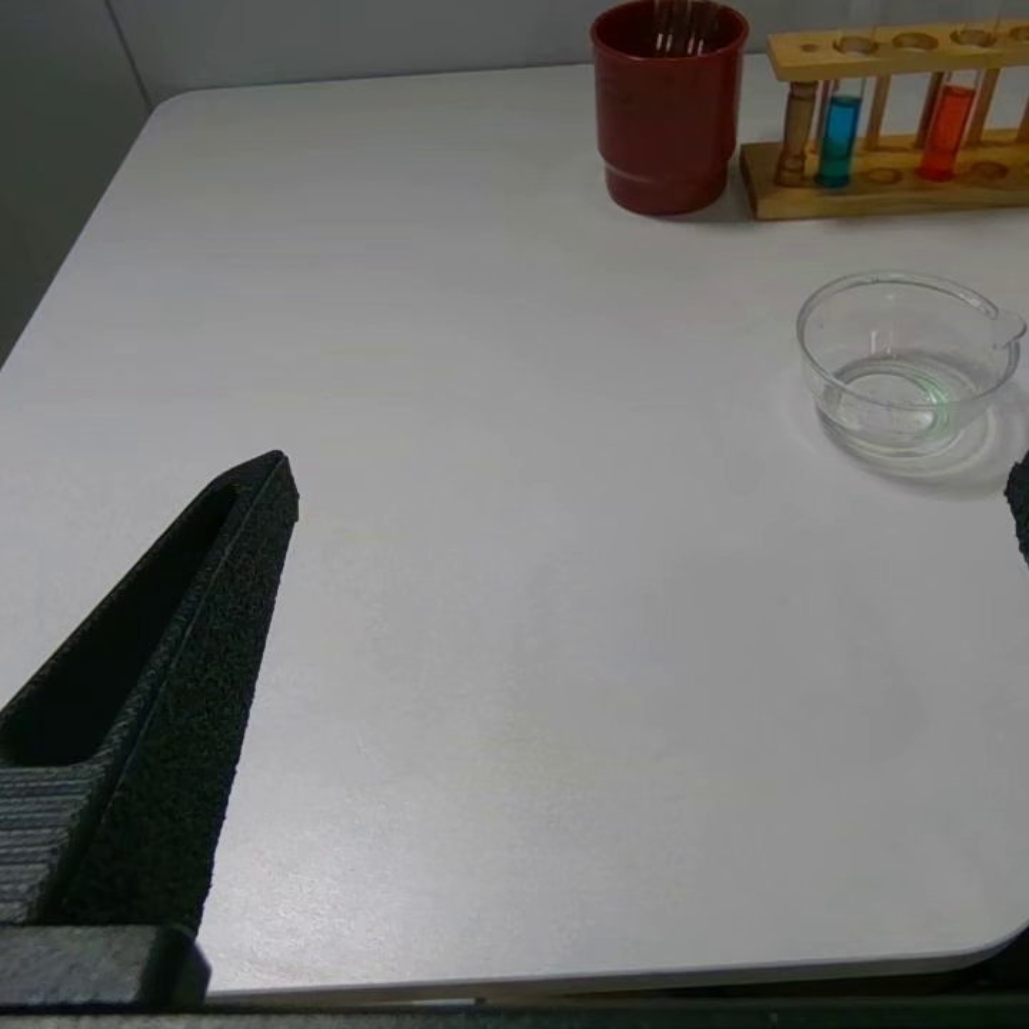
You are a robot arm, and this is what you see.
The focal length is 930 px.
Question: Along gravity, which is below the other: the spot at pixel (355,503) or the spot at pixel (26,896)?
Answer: spot at pixel (355,503)

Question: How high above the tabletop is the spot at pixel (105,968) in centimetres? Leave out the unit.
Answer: 21.8

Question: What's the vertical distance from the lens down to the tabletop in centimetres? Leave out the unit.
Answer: 28.1

